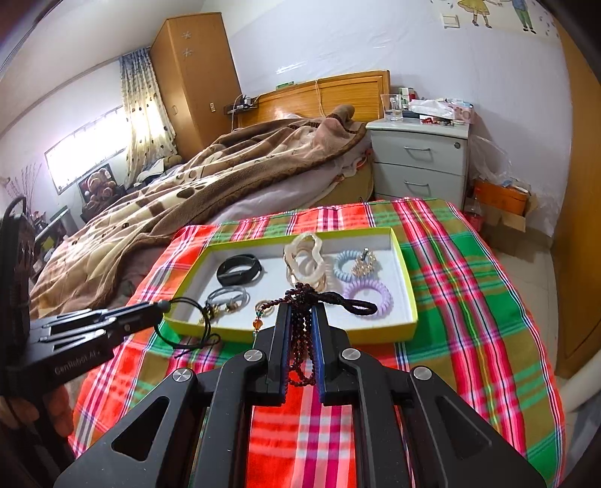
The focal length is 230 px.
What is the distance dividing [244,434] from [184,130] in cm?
245.4

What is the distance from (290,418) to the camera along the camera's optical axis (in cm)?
15.9

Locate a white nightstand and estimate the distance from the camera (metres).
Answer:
(420, 161), 0.729 metres

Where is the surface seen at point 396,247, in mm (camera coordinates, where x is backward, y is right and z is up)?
(-263, 118, 6)

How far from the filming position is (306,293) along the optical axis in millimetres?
122

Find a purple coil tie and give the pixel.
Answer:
[370,295]

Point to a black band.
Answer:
(238, 268)

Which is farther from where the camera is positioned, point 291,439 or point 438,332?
point 438,332

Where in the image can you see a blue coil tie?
(344,268)

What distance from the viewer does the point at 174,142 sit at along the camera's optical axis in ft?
7.00

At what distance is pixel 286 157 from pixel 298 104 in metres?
0.97

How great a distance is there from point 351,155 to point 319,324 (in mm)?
871

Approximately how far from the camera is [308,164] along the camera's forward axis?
688 millimetres

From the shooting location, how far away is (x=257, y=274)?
31.5 cm

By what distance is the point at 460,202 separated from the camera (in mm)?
706

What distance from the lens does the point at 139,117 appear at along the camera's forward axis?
174.2 cm

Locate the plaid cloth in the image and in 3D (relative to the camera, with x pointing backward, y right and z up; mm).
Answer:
(469, 300), at (-203, 190, -54)

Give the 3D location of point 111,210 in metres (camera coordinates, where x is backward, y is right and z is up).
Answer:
(-1.147, -1.248, 0.275)

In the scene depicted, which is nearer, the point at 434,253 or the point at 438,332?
the point at 438,332

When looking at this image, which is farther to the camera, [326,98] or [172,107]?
[172,107]

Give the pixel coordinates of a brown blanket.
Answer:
(225, 176)

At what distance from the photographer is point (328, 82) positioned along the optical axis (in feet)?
3.71

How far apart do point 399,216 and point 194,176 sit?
103.1cm
